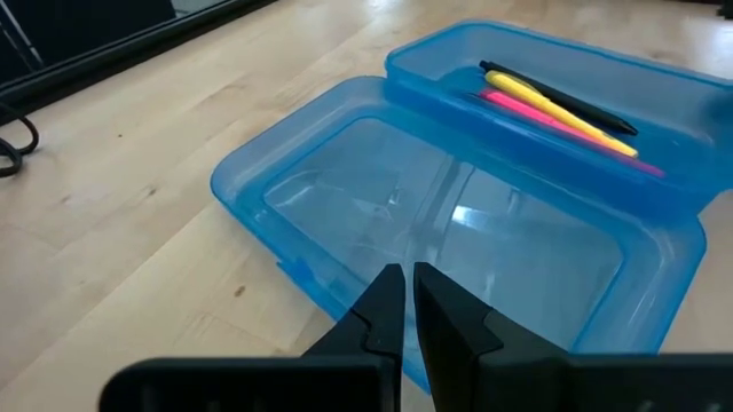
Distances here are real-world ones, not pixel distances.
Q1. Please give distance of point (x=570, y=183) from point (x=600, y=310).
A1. 3.0 inches

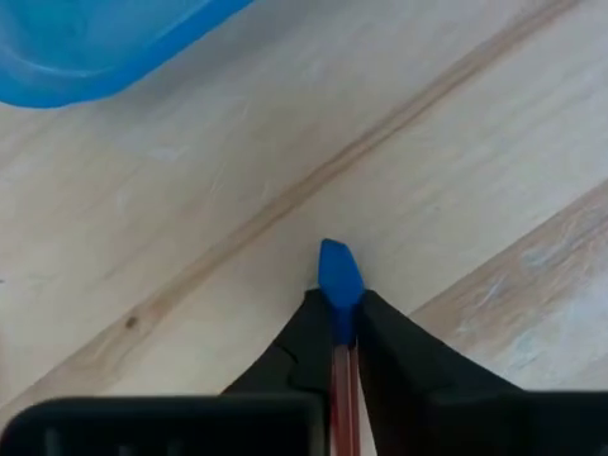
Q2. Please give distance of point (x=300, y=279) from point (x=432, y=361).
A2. 1.5 inches

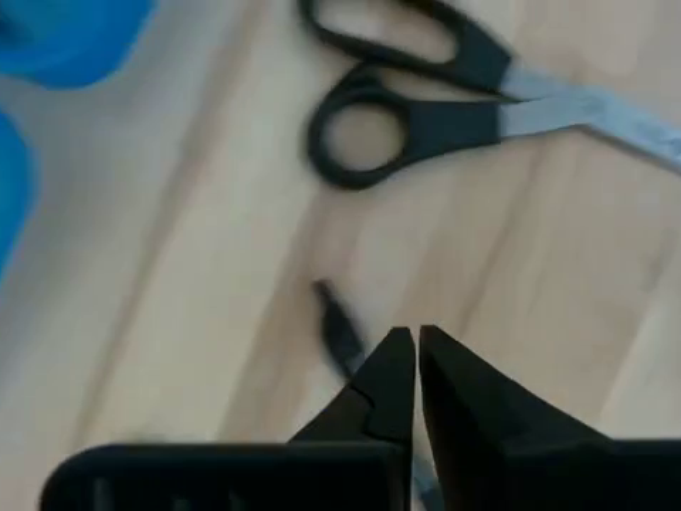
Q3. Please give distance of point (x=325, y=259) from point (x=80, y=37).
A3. 4.1 inches

